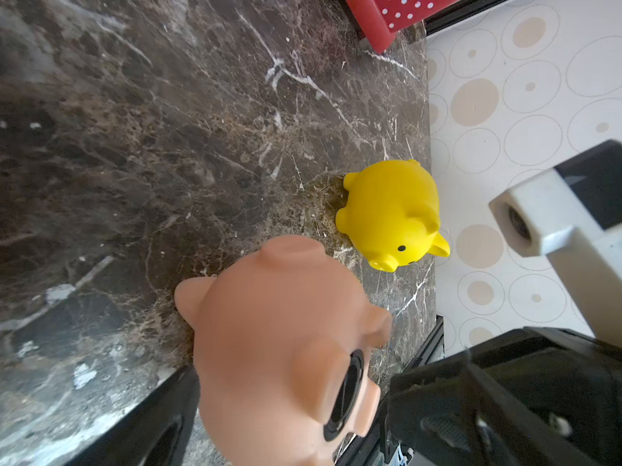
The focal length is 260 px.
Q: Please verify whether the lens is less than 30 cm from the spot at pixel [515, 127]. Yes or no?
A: no
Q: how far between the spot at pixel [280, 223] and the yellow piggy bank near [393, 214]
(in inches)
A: 4.3 in
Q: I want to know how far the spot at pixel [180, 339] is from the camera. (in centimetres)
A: 16.8 cm
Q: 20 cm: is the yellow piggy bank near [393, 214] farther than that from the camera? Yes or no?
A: yes
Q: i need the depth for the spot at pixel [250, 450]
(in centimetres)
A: 11.0 cm
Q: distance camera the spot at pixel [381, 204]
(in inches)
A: 10.2 in
